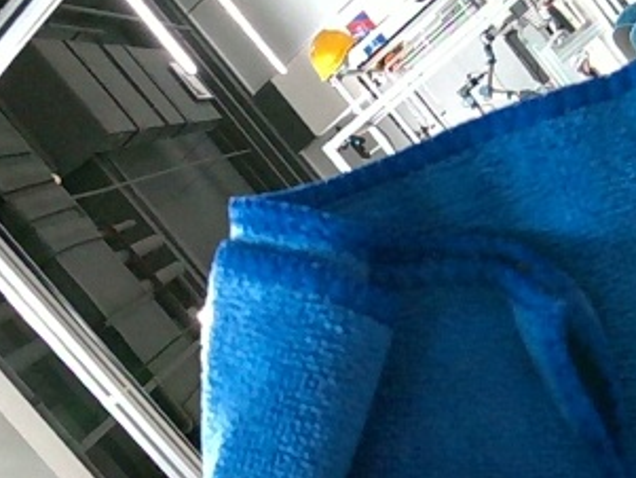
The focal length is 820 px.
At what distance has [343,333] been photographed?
0.453ft

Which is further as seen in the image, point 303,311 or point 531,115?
point 531,115

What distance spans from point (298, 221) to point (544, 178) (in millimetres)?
50

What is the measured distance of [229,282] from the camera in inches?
5.61

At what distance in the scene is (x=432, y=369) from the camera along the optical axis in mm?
151

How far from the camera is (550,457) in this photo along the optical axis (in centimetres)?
14.8

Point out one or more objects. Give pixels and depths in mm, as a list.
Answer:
- towel [560, 472]: 147 mm

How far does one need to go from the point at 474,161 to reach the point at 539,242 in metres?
0.020

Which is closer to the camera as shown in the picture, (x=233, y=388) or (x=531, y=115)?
(x=233, y=388)

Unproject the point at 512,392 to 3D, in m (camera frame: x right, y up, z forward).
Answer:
(0.036, -0.029, 0.151)

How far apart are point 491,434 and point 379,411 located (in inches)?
0.84

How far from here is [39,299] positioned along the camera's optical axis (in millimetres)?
1223

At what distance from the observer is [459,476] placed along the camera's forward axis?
14.6 cm

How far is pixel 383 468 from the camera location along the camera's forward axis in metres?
0.145

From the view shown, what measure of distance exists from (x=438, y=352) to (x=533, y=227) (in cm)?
3.1

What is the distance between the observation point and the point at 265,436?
0.438ft

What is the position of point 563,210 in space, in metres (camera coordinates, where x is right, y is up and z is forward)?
(0.047, 0.005, 0.160)
